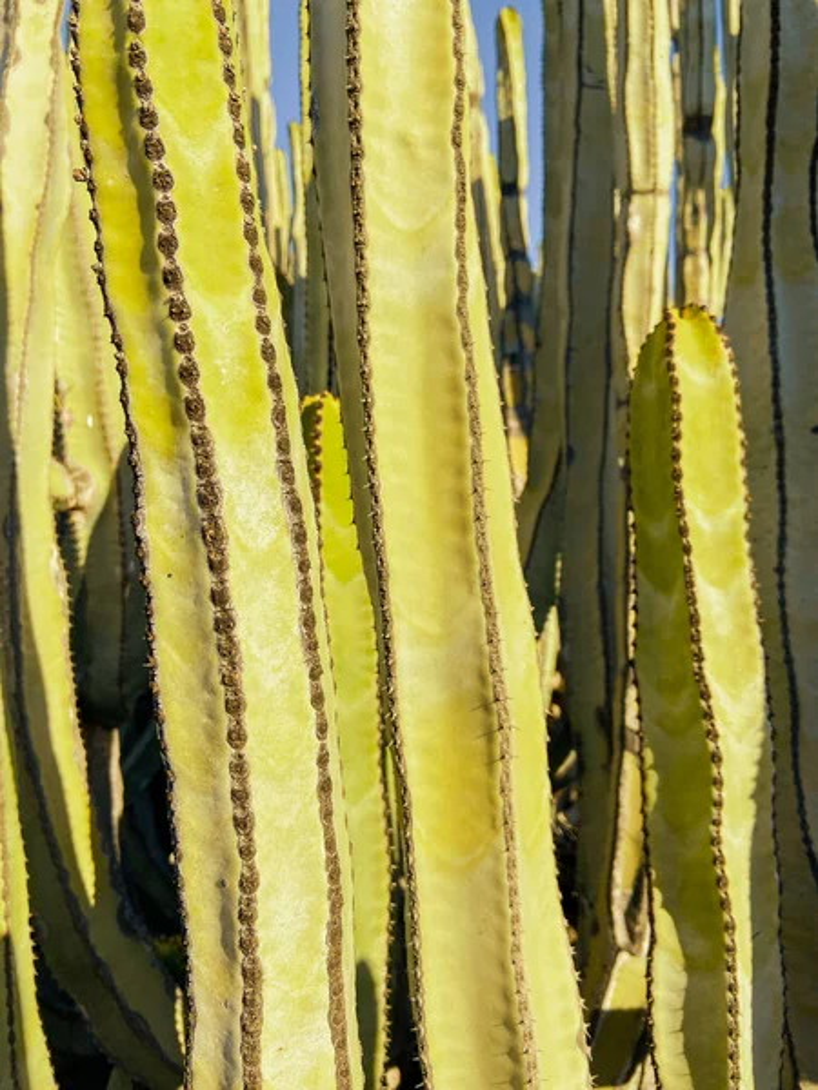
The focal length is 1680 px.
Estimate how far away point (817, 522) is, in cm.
120.1
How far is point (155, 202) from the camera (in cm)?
80.8
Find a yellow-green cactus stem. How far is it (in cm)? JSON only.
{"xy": [357, 716], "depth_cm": 111.8}
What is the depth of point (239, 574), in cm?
82.9
